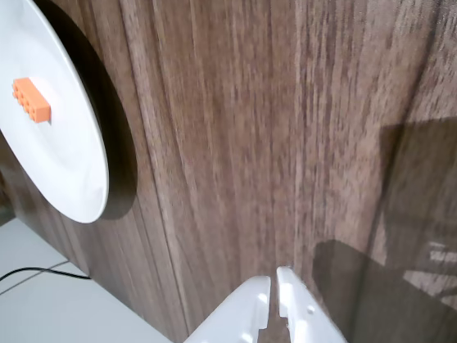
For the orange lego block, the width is 1.6 cm.
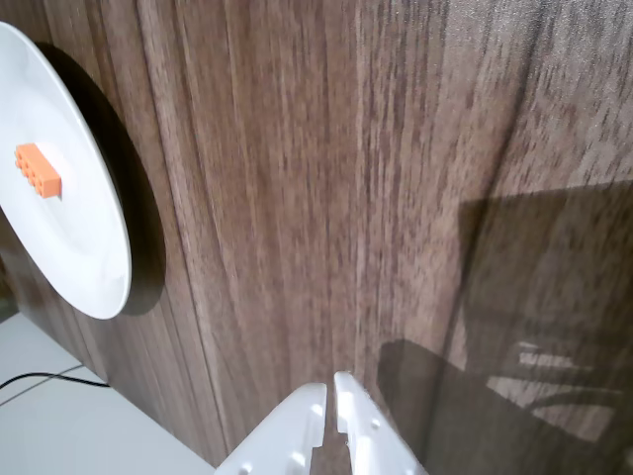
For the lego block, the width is 1.7 cm.
